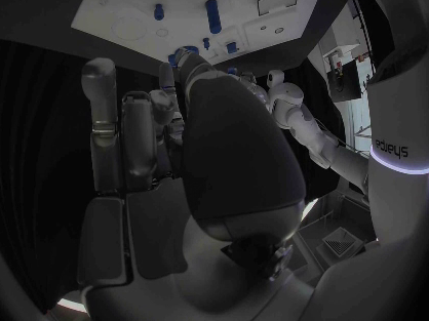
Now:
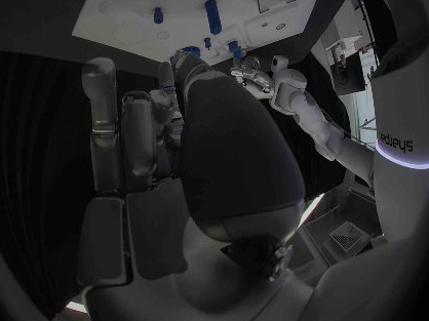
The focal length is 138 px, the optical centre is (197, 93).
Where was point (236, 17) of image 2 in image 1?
[235, 19]
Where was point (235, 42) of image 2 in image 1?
[234, 44]
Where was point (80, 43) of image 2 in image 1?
[79, 36]
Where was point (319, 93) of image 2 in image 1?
[315, 101]
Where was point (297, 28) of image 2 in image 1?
[295, 33]
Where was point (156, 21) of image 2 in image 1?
[156, 17]
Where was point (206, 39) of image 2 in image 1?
[205, 39]
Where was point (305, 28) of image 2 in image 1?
[303, 33]
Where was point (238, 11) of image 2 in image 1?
[238, 13]
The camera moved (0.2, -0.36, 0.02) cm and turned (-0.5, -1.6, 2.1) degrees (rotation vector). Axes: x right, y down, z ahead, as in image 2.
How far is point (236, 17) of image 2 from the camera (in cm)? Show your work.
Match in image 1: (235, 19)
Lens distortion: too large to triangulate
Depth by eye ≈ 23.7 cm
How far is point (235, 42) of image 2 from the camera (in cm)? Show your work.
Match in image 1: (234, 44)
Lens distortion: too large to triangulate
Depth by eye ≈ 30.9 cm
